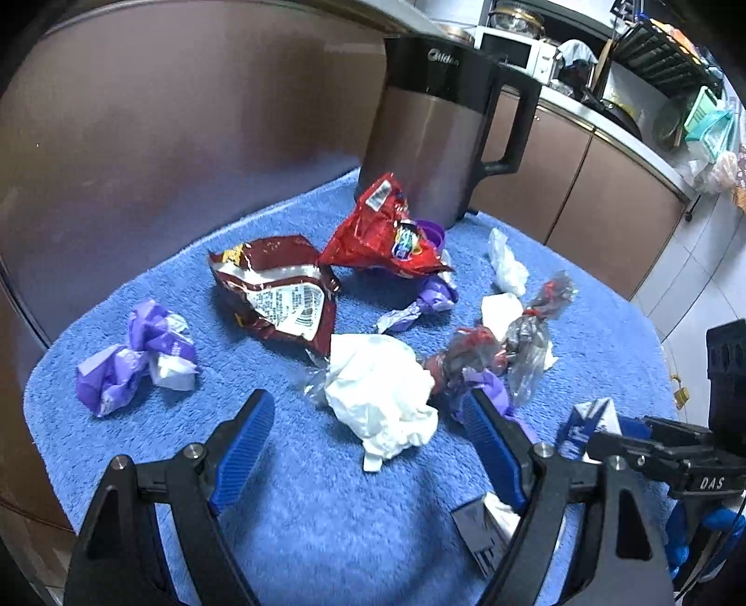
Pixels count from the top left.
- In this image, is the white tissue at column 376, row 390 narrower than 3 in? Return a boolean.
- true
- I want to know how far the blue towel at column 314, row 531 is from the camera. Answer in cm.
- 11.2 cm
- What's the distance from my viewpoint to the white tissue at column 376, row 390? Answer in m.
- 0.137 m
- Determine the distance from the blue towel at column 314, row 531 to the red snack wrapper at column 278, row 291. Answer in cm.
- 15.3 cm
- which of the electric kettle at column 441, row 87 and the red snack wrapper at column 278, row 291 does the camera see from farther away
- the electric kettle
